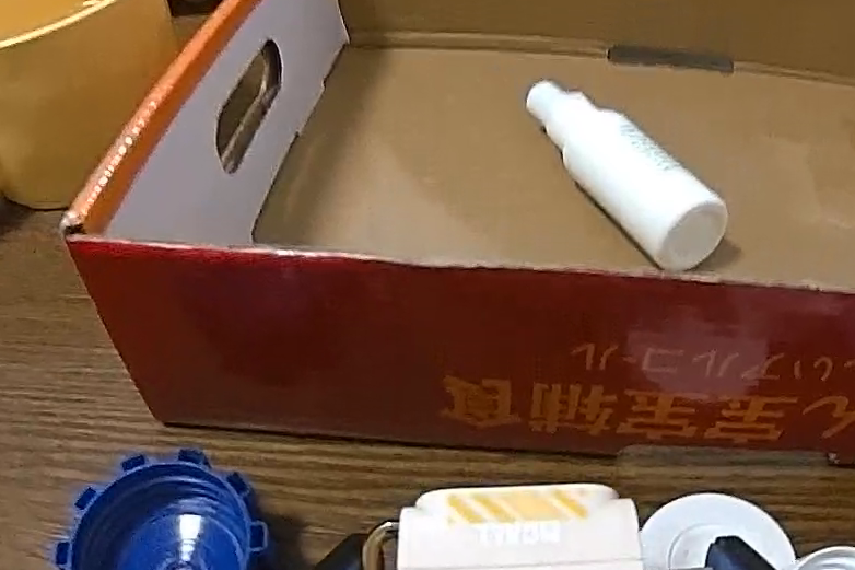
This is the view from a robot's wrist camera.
Input: With respect to the picture, does the yellow mug at column 49, row 69 head down or up to reach the blue cap at column 162, row 555?
Output: down
Input: Which horizontal direction in the frame leads the yellow mug at column 49, row 69 to the red cardboard box at column 660, row 377?
Output: right
Input: To reach the white bottle at column 629, row 169, does the blue cap at column 162, row 555 need to go left or right, judging by the image?
Output: right
Input: Should the yellow mug at column 49, row 69 go down or up in the frame in order to reach the white bottle at column 629, row 169?
Output: down
Input: Down or up in the picture: which way must the red cardboard box at column 660, row 377 go to end up at the blue cap at column 162, row 555?
Output: down
